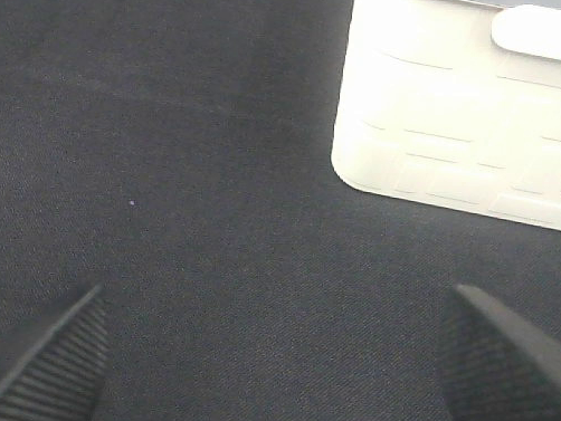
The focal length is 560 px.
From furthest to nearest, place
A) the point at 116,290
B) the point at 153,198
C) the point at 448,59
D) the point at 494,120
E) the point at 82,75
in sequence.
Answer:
the point at 82,75, the point at 153,198, the point at 116,290, the point at 494,120, the point at 448,59

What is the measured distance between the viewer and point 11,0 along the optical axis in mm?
562

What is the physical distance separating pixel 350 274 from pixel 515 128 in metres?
0.148

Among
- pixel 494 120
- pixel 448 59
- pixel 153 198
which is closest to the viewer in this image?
pixel 448 59

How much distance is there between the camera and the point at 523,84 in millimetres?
319

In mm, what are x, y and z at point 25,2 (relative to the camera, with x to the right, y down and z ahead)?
(-260, -212, 561)

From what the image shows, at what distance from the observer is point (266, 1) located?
0.599 metres

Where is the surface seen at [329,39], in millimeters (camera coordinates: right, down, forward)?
(50, -177, 570)

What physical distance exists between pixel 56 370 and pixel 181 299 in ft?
0.969

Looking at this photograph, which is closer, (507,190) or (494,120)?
(494,120)

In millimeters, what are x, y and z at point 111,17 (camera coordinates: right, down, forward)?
(-172, -197, 560)

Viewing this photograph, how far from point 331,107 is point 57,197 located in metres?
0.247

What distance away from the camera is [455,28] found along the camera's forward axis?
11.67 inches

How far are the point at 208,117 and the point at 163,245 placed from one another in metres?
0.135

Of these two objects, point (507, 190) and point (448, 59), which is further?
point (507, 190)

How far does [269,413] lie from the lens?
348 mm

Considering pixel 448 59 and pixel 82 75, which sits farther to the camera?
pixel 82 75

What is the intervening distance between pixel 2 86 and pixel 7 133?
0.194ft

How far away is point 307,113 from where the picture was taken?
0.504m

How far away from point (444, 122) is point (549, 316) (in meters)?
0.161

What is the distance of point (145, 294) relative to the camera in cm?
38.5

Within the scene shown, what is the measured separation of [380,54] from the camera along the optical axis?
0.327m

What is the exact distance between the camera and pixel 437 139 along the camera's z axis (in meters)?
0.373
